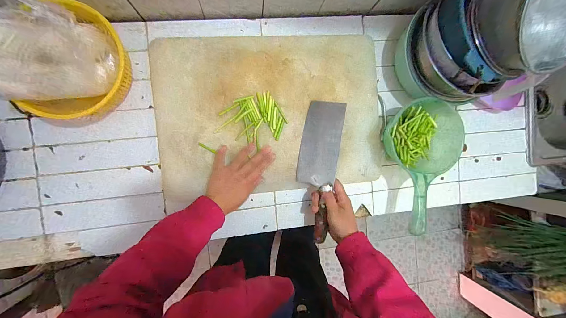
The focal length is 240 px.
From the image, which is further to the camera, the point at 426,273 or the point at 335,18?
the point at 426,273

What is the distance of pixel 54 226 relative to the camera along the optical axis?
1.627 ft

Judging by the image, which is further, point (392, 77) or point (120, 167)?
point (392, 77)

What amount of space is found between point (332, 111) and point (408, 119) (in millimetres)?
182

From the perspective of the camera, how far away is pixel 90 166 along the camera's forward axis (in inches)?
20.00

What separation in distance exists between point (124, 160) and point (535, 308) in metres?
1.723

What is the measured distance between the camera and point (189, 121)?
0.512 metres

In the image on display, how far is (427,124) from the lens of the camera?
55.1 cm

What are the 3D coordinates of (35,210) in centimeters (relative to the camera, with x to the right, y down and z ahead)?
(-50.1, 10.5, 48.9)

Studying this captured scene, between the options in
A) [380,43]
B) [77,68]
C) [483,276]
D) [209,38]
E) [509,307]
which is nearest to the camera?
[77,68]

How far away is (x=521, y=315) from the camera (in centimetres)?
115.0

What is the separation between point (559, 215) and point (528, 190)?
1.892ft

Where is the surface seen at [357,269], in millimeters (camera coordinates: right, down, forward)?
(132, 194, 426)

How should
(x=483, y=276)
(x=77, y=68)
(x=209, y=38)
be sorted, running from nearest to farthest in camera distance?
(x=77, y=68) < (x=209, y=38) < (x=483, y=276)

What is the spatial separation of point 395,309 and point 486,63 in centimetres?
43.5

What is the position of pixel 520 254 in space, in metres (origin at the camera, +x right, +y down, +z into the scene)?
(1.119, 0.452, 1.139)

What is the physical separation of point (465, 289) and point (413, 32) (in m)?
1.609

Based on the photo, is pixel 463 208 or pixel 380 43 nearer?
pixel 380 43

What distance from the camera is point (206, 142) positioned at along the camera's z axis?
51.5 centimetres

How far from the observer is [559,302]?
1.003 meters

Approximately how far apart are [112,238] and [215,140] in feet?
1.006

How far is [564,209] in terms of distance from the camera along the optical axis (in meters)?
0.970

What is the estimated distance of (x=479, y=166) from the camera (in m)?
0.632
